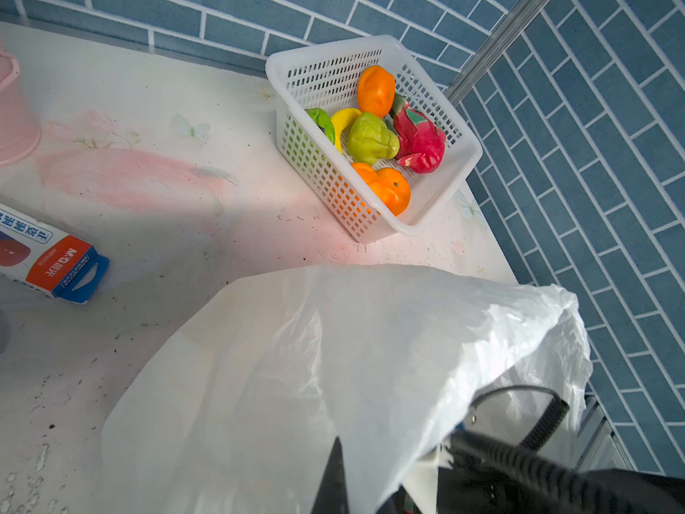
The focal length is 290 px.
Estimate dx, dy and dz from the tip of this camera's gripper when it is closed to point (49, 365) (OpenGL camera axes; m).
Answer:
(-0.236, -0.024, -0.140)

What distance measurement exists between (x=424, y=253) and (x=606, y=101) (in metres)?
0.419

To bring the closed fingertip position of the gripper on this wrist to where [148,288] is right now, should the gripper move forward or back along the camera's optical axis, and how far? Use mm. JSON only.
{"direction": "forward", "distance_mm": 195}

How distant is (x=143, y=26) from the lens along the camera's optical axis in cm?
40.0

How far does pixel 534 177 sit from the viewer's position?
0.627m

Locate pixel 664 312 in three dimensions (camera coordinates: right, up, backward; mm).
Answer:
(579, -93, -491)

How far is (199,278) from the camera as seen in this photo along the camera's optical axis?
1.026 ft

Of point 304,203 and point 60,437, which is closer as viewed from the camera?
point 60,437

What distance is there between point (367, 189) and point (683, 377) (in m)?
0.657

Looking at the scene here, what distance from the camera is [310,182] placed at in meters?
0.427

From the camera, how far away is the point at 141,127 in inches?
14.00

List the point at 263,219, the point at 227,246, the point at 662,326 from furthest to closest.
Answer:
the point at 662,326 > the point at 263,219 > the point at 227,246

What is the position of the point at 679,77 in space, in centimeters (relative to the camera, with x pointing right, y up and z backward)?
(52.7, 26.2, -45.1)

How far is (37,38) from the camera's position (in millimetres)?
345

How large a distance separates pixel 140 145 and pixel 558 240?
29.52 inches

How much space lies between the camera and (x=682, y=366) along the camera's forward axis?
480 mm

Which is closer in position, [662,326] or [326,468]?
[326,468]

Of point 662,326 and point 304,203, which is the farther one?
point 662,326

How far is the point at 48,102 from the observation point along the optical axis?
12.59 inches

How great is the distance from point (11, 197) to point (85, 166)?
0.063 metres

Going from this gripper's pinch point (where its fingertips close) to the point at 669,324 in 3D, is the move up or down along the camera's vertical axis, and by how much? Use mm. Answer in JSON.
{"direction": "down", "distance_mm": 56}

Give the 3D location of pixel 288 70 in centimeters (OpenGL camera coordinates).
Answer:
(-6.7, 21.5, -37.4)

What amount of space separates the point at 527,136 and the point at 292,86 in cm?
52.5

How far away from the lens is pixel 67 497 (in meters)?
0.205

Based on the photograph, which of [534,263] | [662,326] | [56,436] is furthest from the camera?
[534,263]

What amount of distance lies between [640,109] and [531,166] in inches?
6.98

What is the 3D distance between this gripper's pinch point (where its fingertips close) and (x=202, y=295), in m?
0.263
